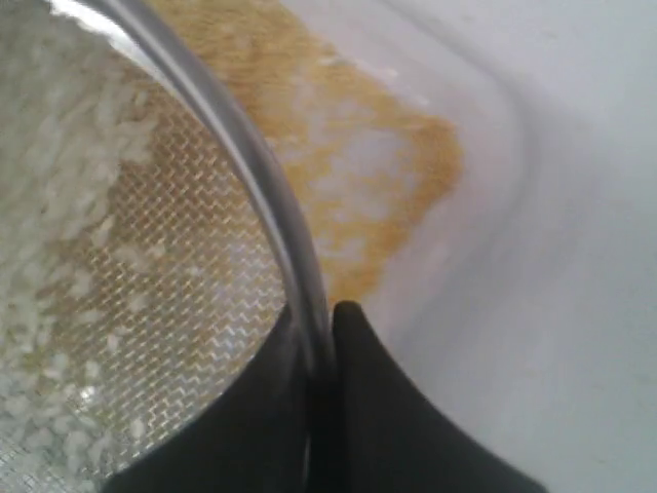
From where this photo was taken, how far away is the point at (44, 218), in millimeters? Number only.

144

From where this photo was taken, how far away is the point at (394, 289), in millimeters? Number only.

175

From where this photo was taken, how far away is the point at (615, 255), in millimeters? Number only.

162

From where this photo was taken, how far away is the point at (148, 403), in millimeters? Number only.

144

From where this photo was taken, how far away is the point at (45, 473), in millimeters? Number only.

153

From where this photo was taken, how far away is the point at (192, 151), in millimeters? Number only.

133

